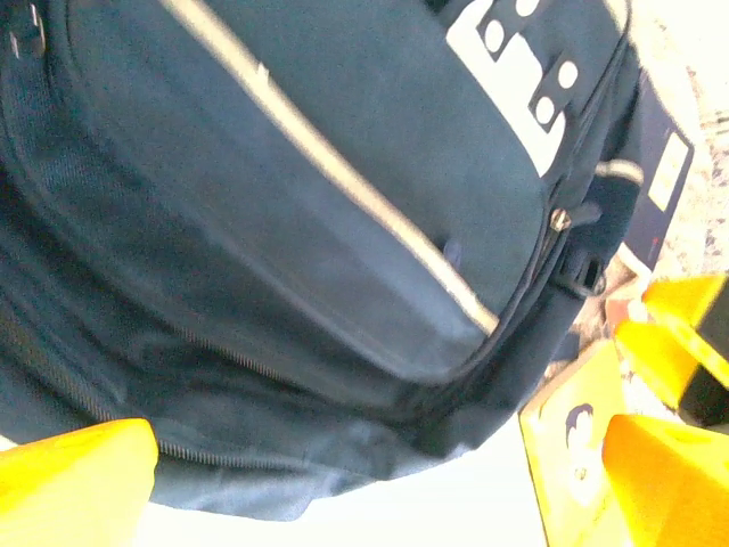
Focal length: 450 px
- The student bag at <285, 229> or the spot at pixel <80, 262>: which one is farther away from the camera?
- The student bag at <285, 229> is further away.
